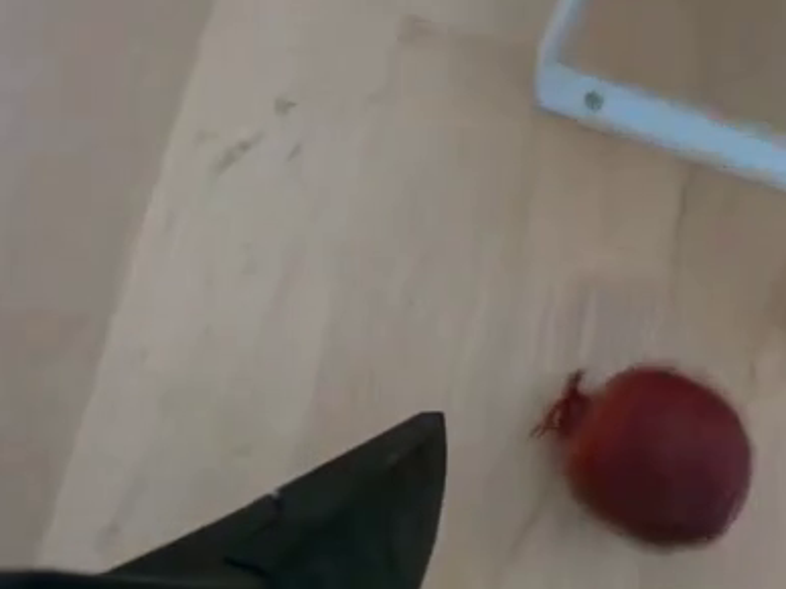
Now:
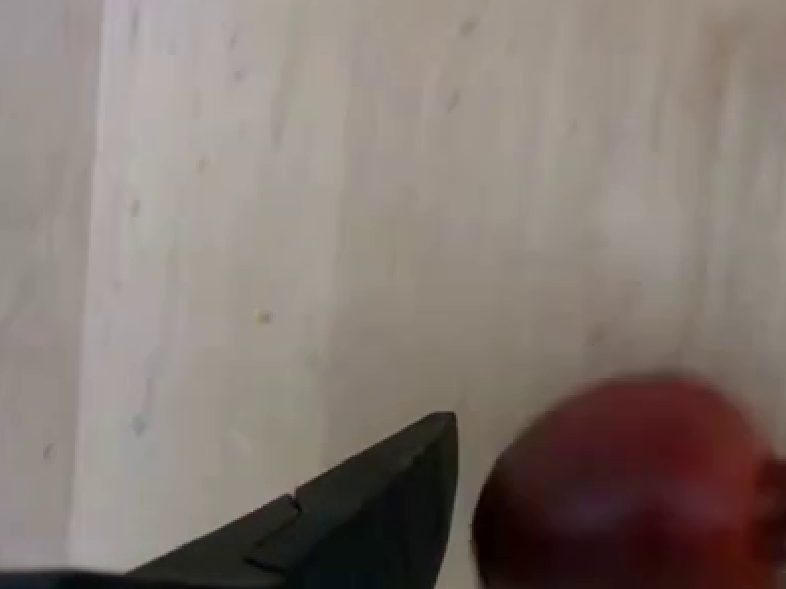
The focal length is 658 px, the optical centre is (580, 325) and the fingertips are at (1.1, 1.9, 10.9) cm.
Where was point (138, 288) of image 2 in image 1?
[132, 417]
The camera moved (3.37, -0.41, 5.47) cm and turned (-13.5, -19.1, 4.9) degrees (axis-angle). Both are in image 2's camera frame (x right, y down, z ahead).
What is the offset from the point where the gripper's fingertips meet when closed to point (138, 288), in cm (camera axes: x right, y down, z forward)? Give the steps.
Match in image 1: (132, 417)
Lens distortion: small
With the camera's turn undone = (132, 417) rotated by (13.5, 19.1, -4.9) degrees = (406, 282)
Shift in x = 406 − 138 = 268 px
Pixels from centre = 406 − 580 = -174 px
Depth = (focal length × move right − pixels from centre × move ahead) ÷ shift = (658 × 3.37 − (-174) × 5.47) ÷ 268 = (2217.46 − (-951.78)) ÷ 268 = 3169.24 ÷ 268 = 11.8 cm
Right of the camera = (x − centre x) × depth ÷ focal length = (138 − 580) × 11.8 ÷ 658 = -7.9 cm
Down from the camera = (y − centre y) × depth ÷ focal length = (288 − 325) × 11.8 ÷ 658 = -0.7 cm
From the fingertips = (right, down, depth) − fingertips = (-7.9, -0.7, 11.8) − (1.1, 1.9, 10.9) = (-9.0, -2.6, 0.9) cm
Between the fingers? no
